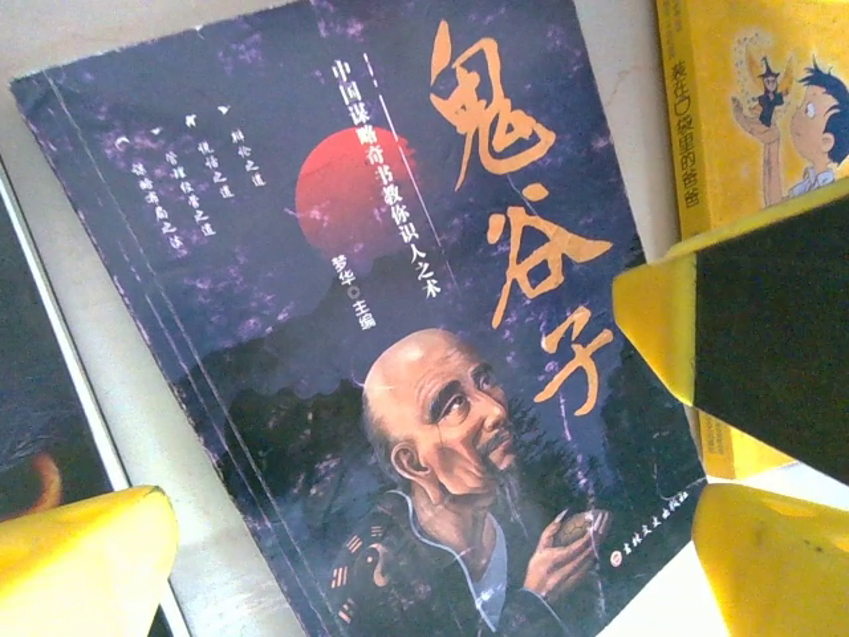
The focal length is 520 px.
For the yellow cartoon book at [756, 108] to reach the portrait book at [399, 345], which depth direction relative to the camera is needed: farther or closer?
Closer.
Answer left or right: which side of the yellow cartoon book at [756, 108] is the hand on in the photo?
Left.
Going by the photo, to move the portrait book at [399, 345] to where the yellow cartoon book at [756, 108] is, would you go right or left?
Right.
